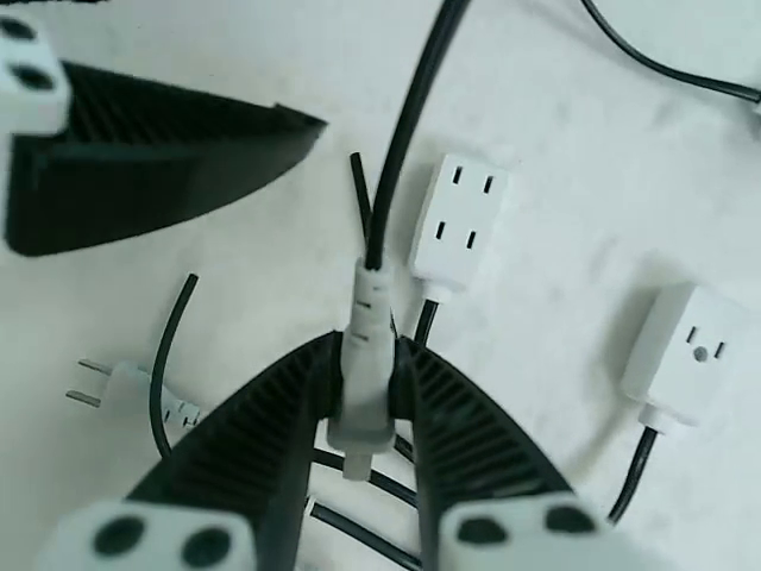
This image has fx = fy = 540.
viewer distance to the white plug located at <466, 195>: 20 centimeters
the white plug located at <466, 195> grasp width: 3 centimeters
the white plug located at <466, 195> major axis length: 6 centimeters
